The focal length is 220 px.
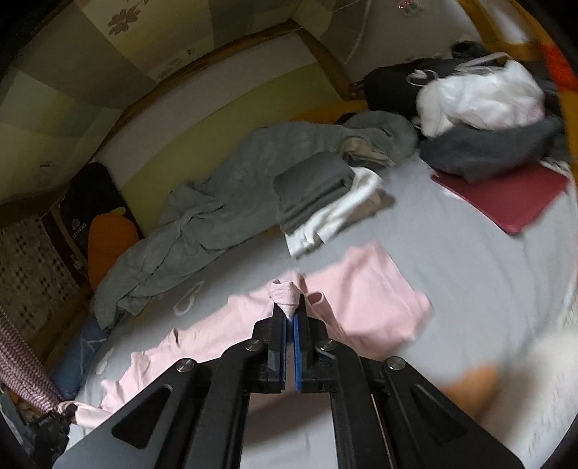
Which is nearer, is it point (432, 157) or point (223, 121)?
point (432, 157)

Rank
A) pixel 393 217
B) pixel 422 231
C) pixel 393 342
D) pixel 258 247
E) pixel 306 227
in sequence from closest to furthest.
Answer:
pixel 393 342 → pixel 422 231 → pixel 393 217 → pixel 306 227 → pixel 258 247

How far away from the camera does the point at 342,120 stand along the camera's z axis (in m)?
0.803

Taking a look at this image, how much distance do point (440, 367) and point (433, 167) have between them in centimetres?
36.6

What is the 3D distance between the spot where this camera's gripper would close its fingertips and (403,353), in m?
0.125

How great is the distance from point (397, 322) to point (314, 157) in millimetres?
374

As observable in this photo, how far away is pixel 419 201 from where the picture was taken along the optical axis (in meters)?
0.308

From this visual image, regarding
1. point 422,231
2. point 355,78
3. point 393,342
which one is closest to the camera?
point 393,342

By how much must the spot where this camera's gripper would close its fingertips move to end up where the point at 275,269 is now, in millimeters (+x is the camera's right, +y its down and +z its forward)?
(-25, 13, 288)

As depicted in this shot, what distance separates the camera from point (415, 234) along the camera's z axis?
0.263m

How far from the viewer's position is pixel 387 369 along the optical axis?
0.065 m

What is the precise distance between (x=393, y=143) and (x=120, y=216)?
1.334 metres

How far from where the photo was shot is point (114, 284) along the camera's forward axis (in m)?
0.717

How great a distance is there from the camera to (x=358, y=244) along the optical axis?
0.327 m

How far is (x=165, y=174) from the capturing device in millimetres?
1058

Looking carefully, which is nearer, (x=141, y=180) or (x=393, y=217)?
(x=393, y=217)

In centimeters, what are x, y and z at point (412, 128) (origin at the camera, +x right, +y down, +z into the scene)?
(35.8, -33.0, 50.6)

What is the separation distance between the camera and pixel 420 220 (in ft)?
0.904

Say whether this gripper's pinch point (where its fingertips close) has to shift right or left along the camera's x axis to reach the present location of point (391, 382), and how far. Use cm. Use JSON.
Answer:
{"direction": "right", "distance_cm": 3.3}

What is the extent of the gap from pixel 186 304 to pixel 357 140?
0.628 meters

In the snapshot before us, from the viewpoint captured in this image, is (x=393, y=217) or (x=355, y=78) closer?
(x=393, y=217)

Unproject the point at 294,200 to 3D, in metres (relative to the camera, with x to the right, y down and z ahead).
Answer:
(0.010, -0.078, 0.395)

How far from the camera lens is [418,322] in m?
0.171

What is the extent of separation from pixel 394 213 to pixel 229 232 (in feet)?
1.574

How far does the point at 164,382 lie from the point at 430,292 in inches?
9.17

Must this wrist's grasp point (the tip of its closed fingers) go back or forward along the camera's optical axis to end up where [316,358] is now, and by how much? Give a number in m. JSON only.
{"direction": "back", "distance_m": 0.053}

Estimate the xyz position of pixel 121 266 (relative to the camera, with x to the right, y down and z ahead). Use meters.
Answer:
(-0.746, 0.106, 0.783)
